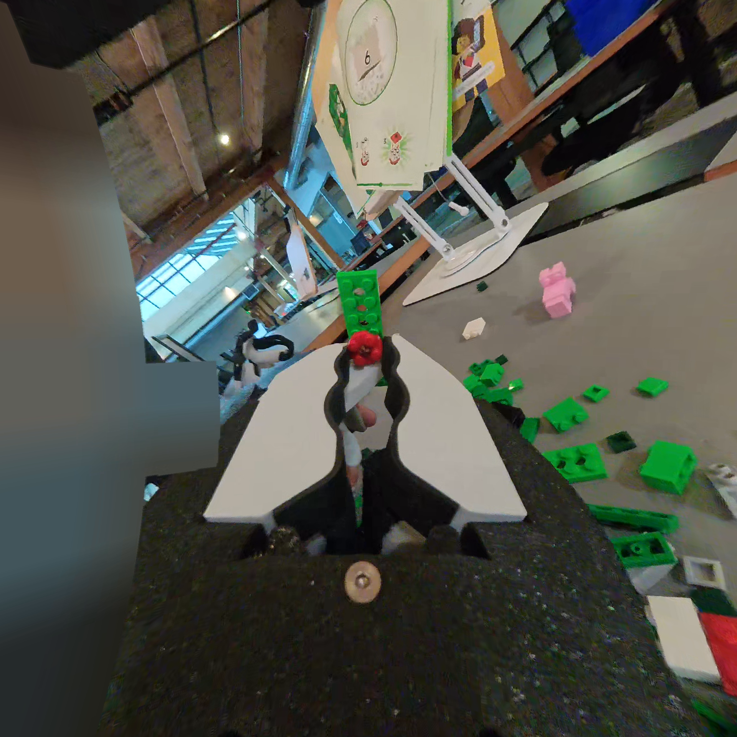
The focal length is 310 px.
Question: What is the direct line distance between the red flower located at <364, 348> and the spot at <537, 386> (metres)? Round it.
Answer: I get 0.13 metres.

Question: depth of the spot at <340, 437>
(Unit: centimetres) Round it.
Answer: Close to 8 centimetres.

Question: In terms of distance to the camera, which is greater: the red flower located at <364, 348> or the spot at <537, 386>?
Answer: I think the spot at <537, 386>.

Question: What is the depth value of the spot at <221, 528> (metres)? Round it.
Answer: 0.06 metres from the camera.

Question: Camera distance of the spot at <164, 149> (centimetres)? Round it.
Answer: Maybe 416 centimetres.

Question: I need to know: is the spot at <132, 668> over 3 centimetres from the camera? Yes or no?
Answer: yes

